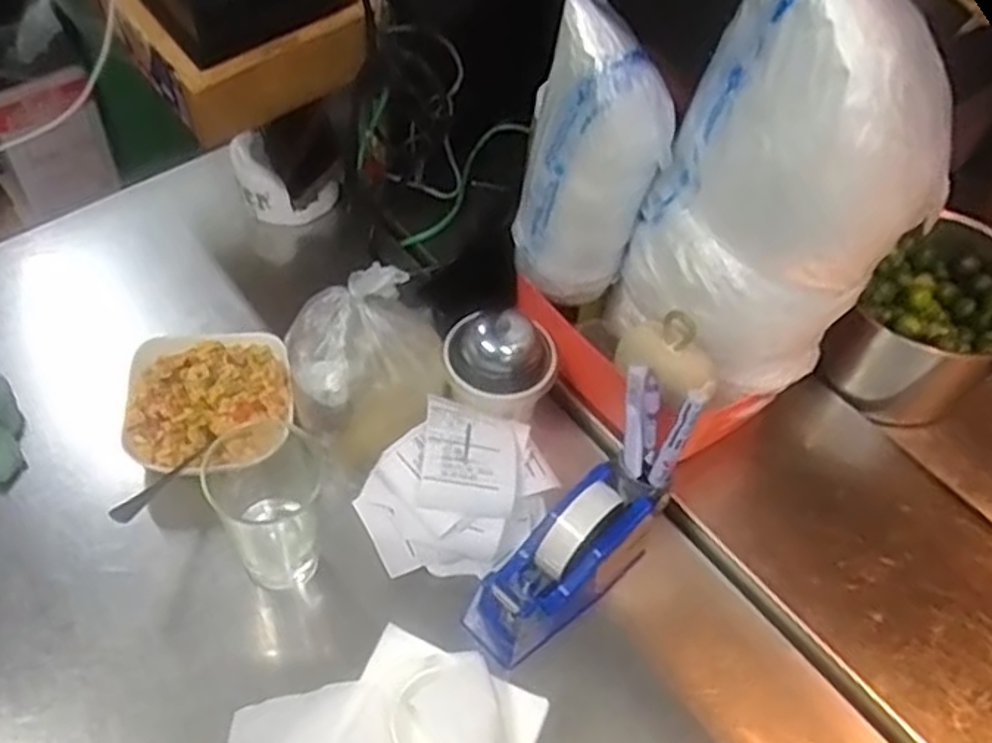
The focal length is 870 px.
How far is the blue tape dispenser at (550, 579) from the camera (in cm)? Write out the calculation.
Edge pixels: (647, 487), (483, 653)
Physical span ≈ 18.3 cm
Span in the image = sqrt((647 - 483)^2 + (653 - 487)^2) = 233 px
Distance from the camera = focal length * physical span / span in the image = 870 * 18.3 / 233 = 68.3 cm
